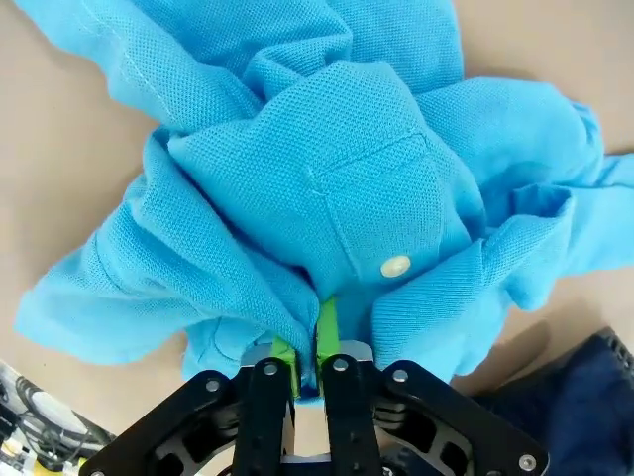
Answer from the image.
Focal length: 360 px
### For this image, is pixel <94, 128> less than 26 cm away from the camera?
Yes

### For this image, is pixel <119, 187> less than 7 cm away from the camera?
No

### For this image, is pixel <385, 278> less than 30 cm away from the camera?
Yes

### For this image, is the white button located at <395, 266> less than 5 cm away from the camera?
No

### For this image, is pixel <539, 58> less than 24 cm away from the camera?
Yes

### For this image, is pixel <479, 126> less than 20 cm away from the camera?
Yes

